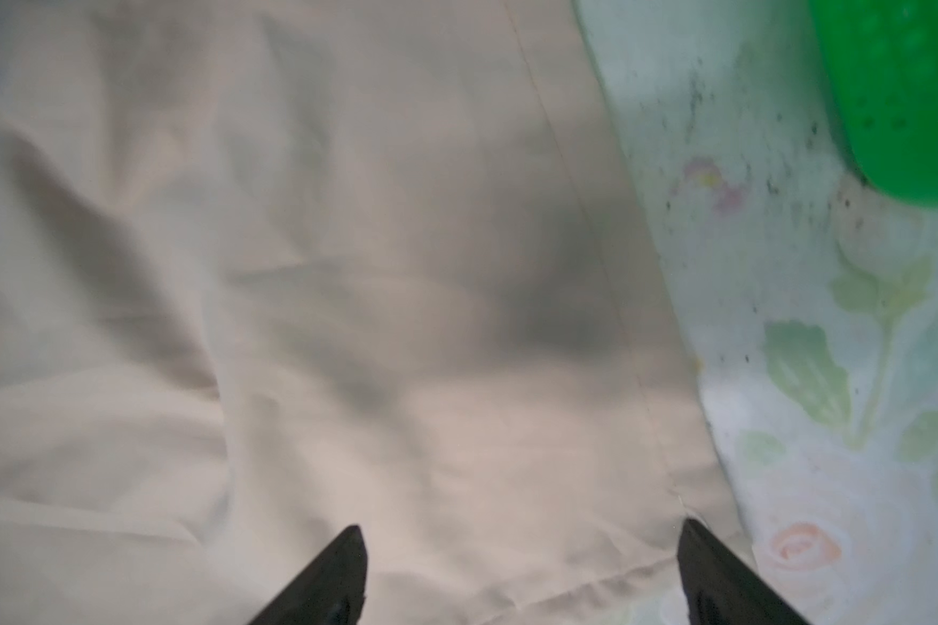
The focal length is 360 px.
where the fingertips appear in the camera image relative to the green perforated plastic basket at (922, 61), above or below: below
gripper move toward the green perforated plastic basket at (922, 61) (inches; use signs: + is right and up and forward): (5.2, 4.2, 3.0)
